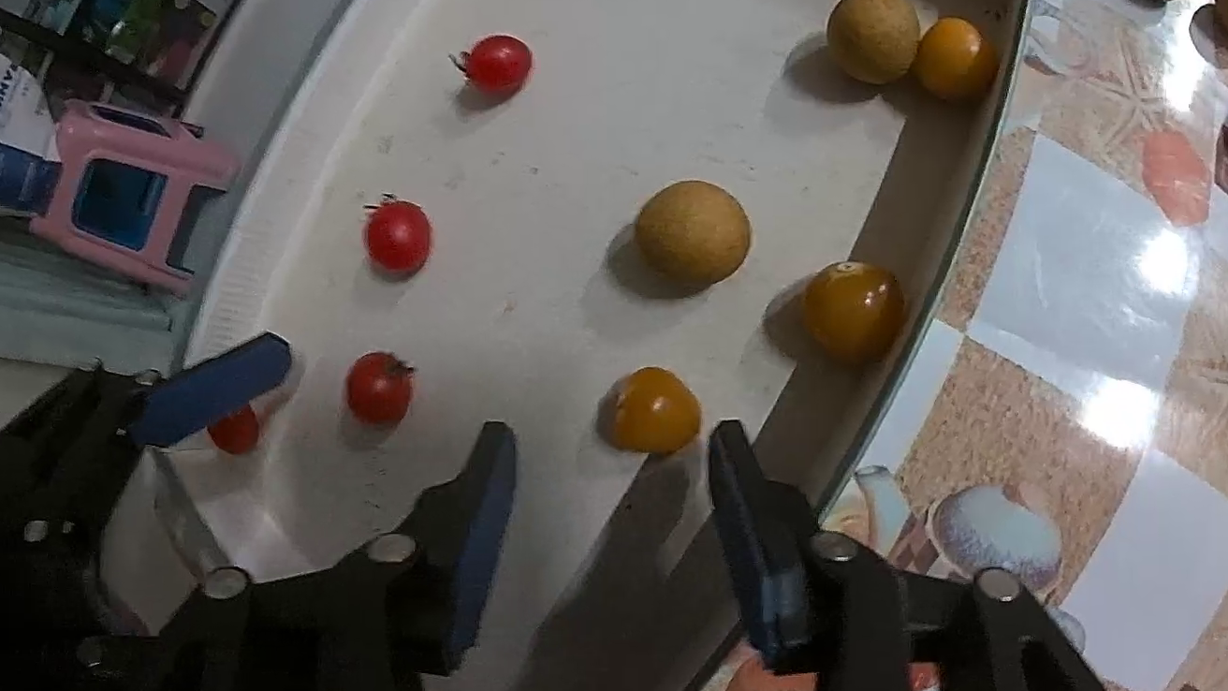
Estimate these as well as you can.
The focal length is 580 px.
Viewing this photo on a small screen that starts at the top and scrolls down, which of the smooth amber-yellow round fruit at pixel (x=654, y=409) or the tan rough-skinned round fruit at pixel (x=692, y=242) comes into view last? The smooth amber-yellow round fruit.
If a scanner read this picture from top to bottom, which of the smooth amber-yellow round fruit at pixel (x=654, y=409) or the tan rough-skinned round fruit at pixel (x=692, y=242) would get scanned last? The smooth amber-yellow round fruit.
